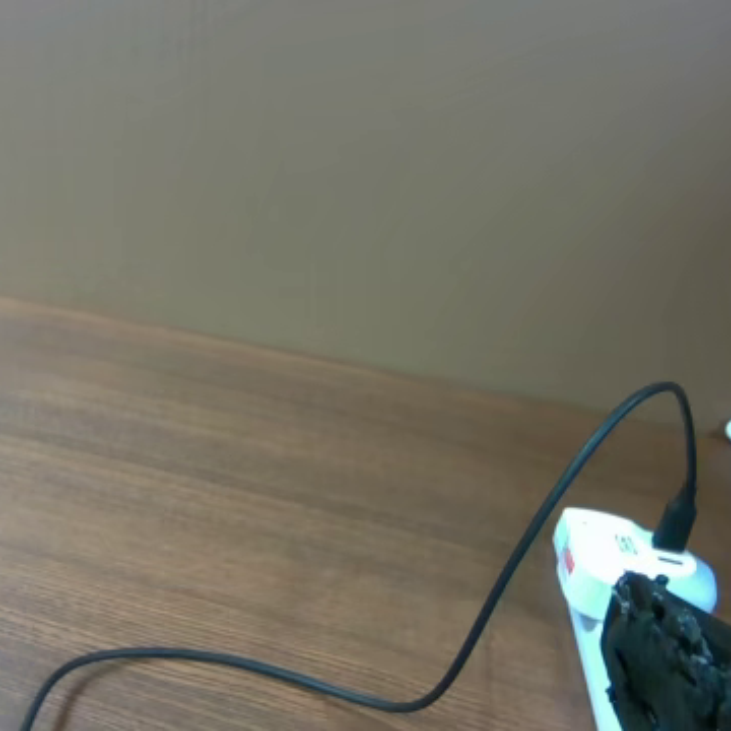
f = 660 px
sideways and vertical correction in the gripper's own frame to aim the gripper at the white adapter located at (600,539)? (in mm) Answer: The in-plane displacement from the gripper axis to the white adapter located at (600,539) amounts to 159 mm to the right and 151 mm down.
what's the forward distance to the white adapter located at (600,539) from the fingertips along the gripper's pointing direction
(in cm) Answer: Only counting the approach direction, the white adapter located at (600,539) is forward of the fingertip plane by 19.9 cm.
